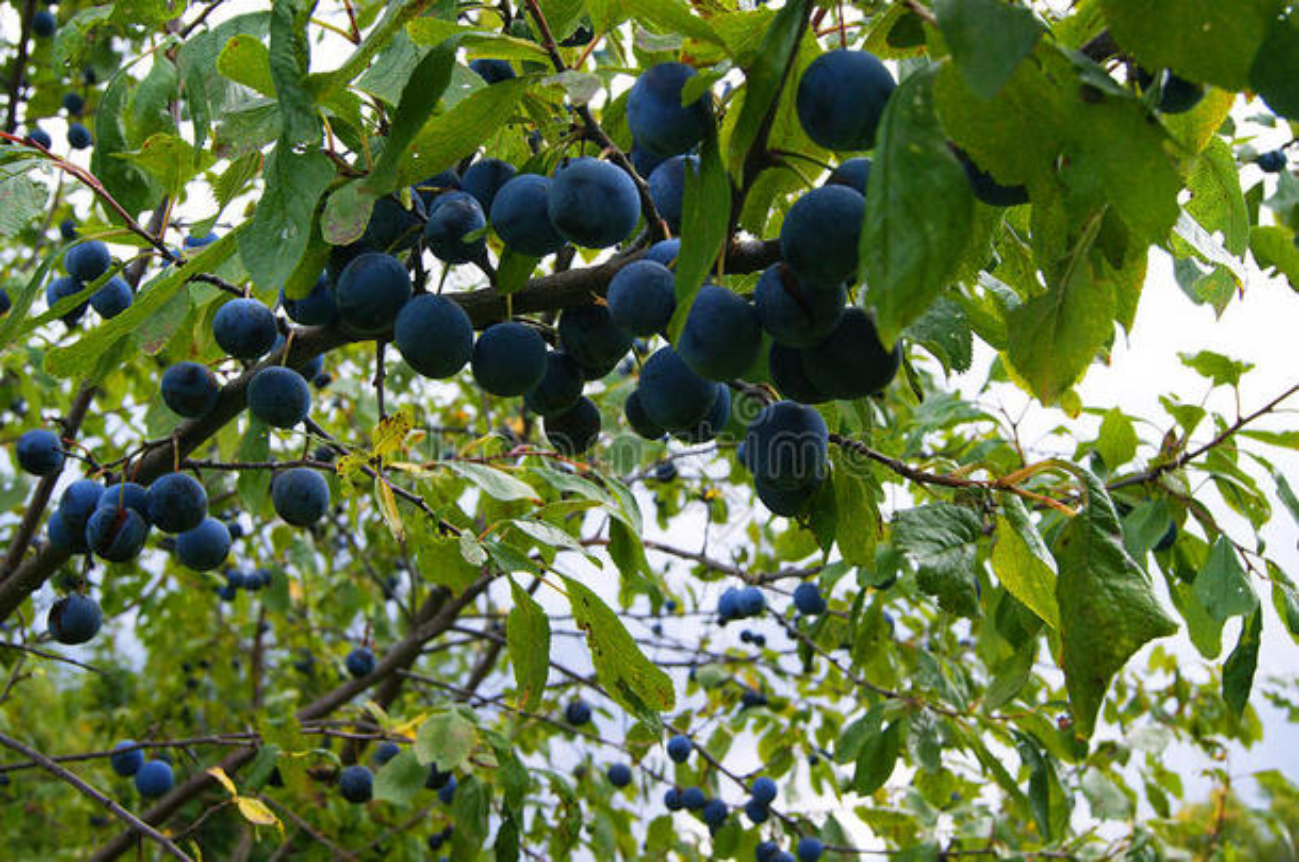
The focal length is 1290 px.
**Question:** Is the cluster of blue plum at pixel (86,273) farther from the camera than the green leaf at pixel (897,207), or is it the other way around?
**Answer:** the cluster of blue plum

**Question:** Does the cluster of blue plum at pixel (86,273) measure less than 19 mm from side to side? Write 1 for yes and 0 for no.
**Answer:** 0

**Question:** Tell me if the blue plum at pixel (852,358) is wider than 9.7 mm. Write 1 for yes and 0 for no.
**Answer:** 1

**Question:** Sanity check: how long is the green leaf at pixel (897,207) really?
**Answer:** about 58 mm

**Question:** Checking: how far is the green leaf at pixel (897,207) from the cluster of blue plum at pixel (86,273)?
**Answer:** about 521 mm

